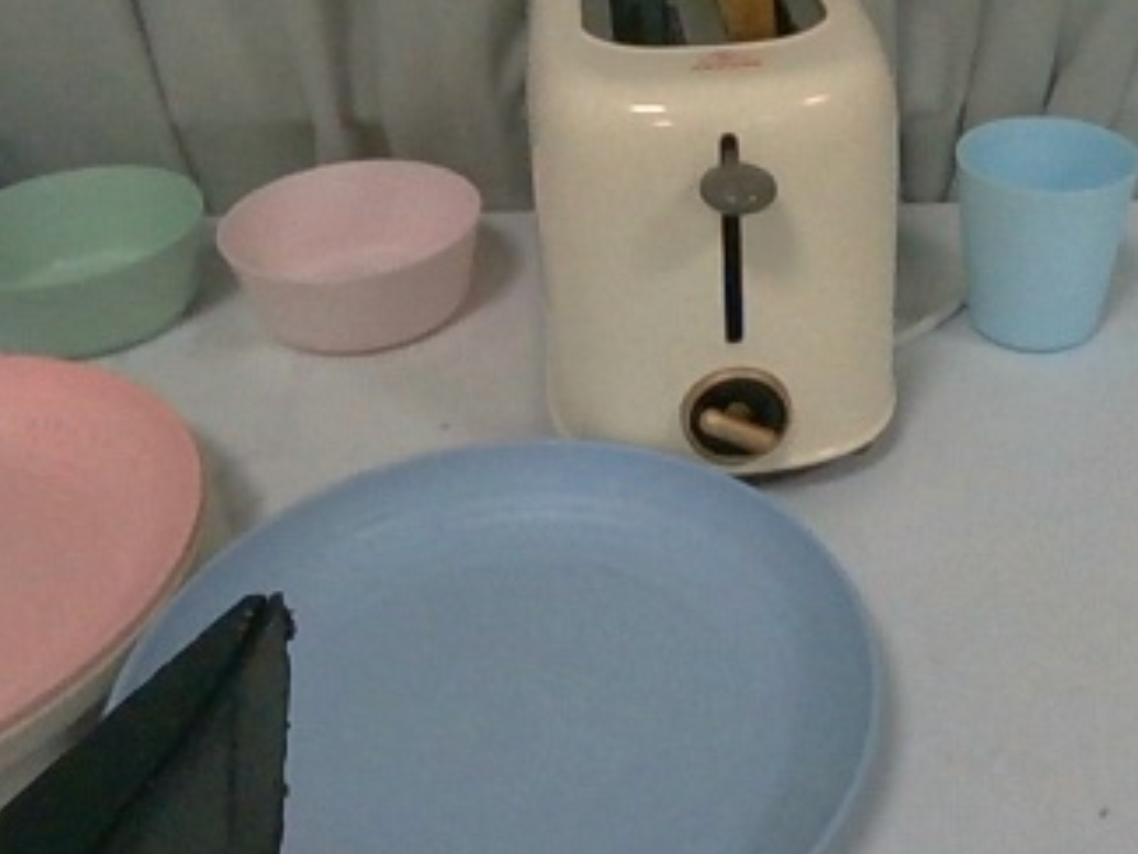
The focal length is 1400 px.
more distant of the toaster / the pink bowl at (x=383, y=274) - The pink bowl
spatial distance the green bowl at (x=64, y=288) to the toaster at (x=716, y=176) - 31.2 cm
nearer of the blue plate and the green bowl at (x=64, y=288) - The blue plate
